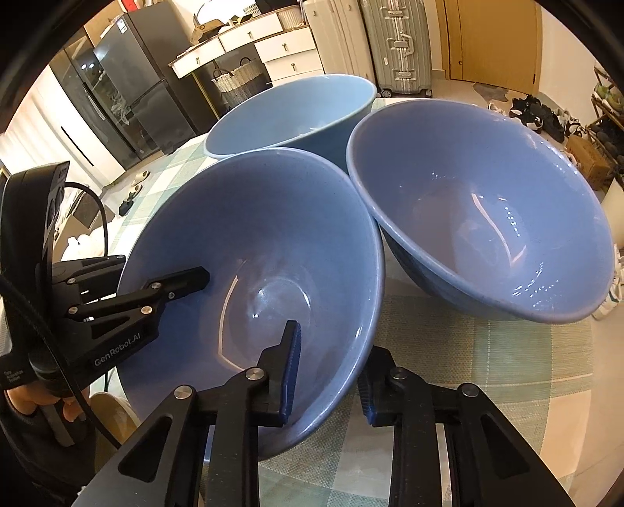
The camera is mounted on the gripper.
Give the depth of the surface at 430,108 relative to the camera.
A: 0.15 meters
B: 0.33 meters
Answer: A
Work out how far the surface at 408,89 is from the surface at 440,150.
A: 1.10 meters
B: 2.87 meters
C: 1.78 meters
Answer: C
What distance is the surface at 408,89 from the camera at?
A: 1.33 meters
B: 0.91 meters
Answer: A
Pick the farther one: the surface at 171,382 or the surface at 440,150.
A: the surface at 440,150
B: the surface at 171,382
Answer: A
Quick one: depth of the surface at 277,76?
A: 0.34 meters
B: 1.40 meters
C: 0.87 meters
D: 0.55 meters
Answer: B
